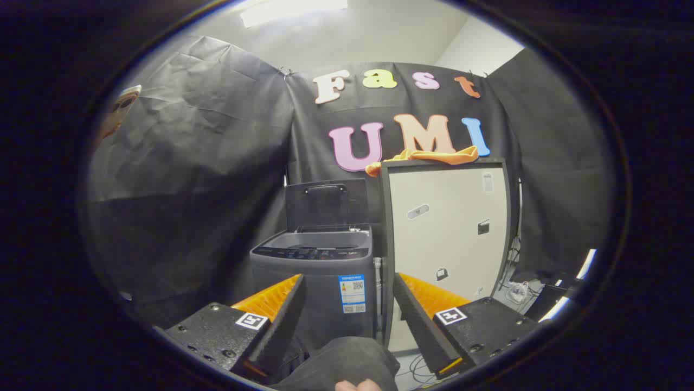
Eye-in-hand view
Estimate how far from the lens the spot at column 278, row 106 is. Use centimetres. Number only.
79.9

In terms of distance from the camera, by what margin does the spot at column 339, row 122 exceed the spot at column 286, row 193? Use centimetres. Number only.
21.4

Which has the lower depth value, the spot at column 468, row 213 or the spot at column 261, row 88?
spot at column 468, row 213

